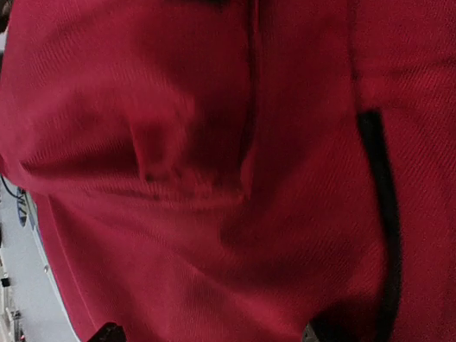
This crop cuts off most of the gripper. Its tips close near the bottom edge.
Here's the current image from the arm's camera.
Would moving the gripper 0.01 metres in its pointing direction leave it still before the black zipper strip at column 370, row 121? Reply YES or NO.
YES
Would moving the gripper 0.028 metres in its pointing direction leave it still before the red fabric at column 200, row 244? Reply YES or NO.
NO
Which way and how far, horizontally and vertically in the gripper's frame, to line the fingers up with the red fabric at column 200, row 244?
In the gripper's frame, pointing the fingers straight at the red fabric at column 200, row 244 calls for a shift of 0.007 metres to the left and 0.027 metres up.
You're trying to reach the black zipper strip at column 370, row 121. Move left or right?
Right for the black zipper strip at column 370, row 121.
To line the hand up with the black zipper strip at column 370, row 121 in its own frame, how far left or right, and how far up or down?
Move 0.045 metres to the right and 0.069 metres up.
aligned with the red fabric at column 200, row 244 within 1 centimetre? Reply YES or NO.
NO
